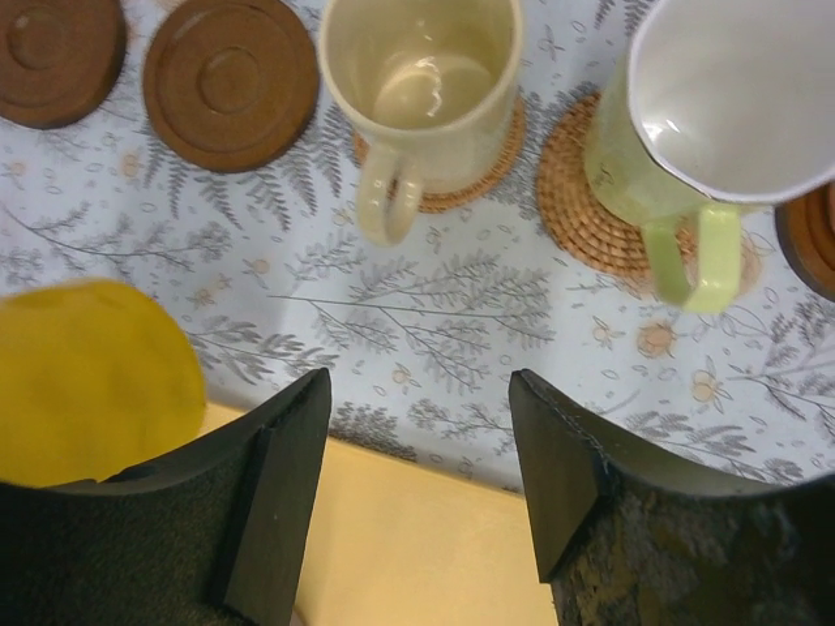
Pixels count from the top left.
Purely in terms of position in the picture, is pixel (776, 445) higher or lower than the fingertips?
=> Lower.
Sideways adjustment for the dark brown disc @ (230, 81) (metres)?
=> Left by 0.115m.
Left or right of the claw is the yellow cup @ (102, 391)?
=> Left.
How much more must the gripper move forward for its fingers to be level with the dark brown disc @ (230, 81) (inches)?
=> Around 8.8in.
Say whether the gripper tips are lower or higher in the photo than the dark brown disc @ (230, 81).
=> Lower.
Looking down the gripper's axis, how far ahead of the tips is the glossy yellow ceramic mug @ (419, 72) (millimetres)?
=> Around 206mm.
